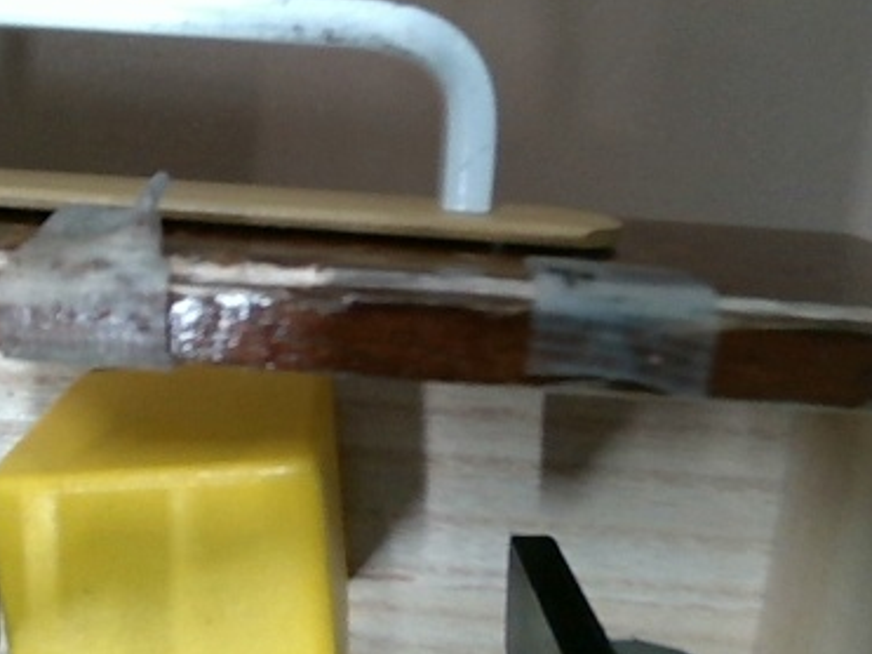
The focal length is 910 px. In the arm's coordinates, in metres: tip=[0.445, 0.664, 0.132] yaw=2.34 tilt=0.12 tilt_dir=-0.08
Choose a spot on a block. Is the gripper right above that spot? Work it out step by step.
Block: at (175, 605)
Where the gripper would land: (260, 560)
Offset right in the picture ≈ -0.007 m
Offset up in the picture ≈ 0.013 m (as if seen from straight overhead; perspective puts the point's pixel below the landing spot)
Picture right, in the arm's axes = (cos(yaw), sin(yaw)) = (cos(2.34), sin(2.34)) = (-0.696, 0.718)
Picture up, in the arm's axes = (-sin(yaw), cos(yaw)) = (-0.718, -0.696)
Move = offset right × picture right + offset up × picture up = -0.007 × (-0.696, 0.718) + 0.013 × (-0.718, -0.696) = (-0.004, -0.014) m
Target = tip + move = (0.445, 0.664) + (-0.004, -0.014) = (0.441, 0.650) m
Length of the move = √((-0.004)² + (-0.014)²) = 0.015 m
Lined up (within 0.02 m)? 0.015 < 0.02, so yes
